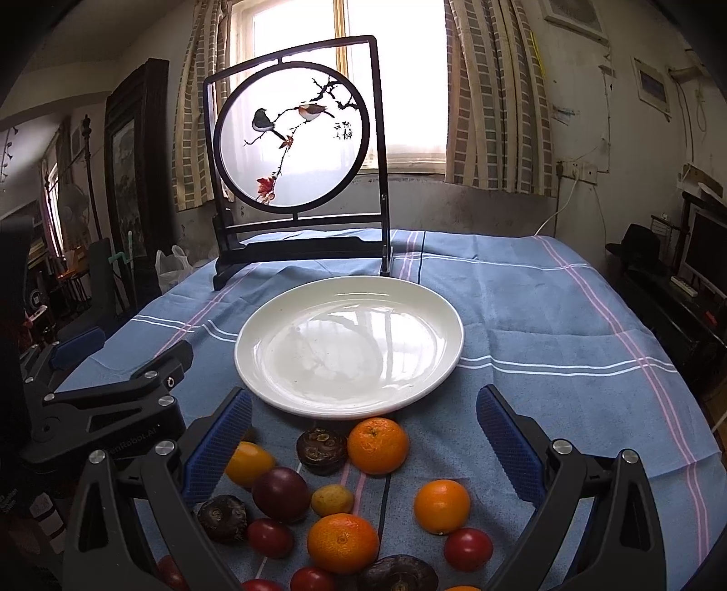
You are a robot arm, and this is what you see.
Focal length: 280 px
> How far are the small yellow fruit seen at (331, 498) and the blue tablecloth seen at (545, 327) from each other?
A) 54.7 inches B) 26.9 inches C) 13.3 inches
C) 13.3 inches
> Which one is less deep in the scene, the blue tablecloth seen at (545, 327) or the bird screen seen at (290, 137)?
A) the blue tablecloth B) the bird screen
A) the blue tablecloth
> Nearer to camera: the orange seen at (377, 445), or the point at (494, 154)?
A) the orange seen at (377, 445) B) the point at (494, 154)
A) the orange seen at (377, 445)
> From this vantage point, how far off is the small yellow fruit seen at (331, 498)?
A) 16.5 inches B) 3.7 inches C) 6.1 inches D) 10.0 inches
C) 6.1 inches
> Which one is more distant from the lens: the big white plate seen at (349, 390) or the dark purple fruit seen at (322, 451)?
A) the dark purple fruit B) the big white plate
B) the big white plate
